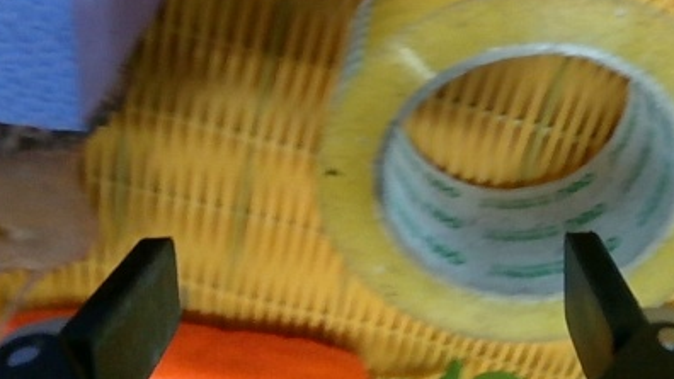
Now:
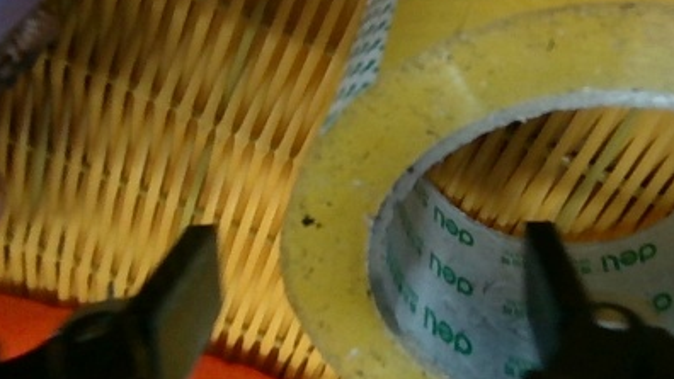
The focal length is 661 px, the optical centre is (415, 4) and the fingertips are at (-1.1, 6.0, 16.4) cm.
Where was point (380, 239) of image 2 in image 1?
[380, 178]
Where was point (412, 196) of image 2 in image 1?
[404, 158]
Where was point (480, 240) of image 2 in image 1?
[464, 193]
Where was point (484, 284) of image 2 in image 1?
[470, 221]
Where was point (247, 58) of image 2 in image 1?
[269, 84]
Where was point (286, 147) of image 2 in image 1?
[307, 146]
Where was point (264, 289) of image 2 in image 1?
[306, 273]
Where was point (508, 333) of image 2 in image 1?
[490, 250]
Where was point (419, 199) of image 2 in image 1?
[412, 164]
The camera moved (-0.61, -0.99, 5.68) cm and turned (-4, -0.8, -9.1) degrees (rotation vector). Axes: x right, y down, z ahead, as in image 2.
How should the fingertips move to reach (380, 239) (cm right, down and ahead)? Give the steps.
Match in image 1: (380, 178)
Lens distortion: small
Corrected for the turn = (380, 178) rotated by (4, 0.8, 9.1) degrees = (367, 123)
Disparity in y = 123 - 239 = -116 px
Pixels from centre = 123 - 4 = 119 px
Depth = (focal length × move down - pixels from centre × move ahead) / disparity = (661 × (-0.99) - 119 × 5.68) / (-116) = (-654.39 - 675.92) / (-116) = -1330.31 / (-116) = 11.5 cm
Right of the camera = (x - centre x) × depth / focal length = (380 - 415) × 11.5 / 661 = -0.6 cm
Down from the camera = (y - centre y) × depth / focal length = (239 - 4) × 11.5 / 661 = 4.1 cm
From the fingertips = (right, down, depth) - fingertips = (-0.6, 4.1, 11.5) - (-1.1, 6.0, 16.4) = (0.5, -1.9, -4.9) cm
Between the fingers? no
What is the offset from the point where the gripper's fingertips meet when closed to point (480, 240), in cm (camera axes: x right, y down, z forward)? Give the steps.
Match in image 1: (464, 193)
Lens distortion: small
Corrected for the turn = (464, 193) rotated by (4, 0.8, 9.1) degrees = (446, 150)
Disparity in y = 150 - 240 = -90 px
Pixels from centre = 150 - 4 = 146 px
Depth = (focal length × move down - pixels from centre × move ahead) / disparity = (661 × (-0.99) - 146 × 5.68) / (-90) = (-654.39 - 829.28) / (-90) = -1483.67 / (-90) = 16.5 cm
Right of the camera = (x - centre x) × depth / focal length = (480 - 415) × 16.5 / 661 = 1.6 cm
Down from the camera = (y - centre y) × depth / focal length = (240 - 4) × 16.5 / 661 = 5.9 cm
From the fingertips = (right, down, depth) - fingertips = (1.6, 5.9, 16.5) - (-1.1, 6.0, 16.4) = (2.7, -0.1, 0.1) cm
Between the fingers? maybe
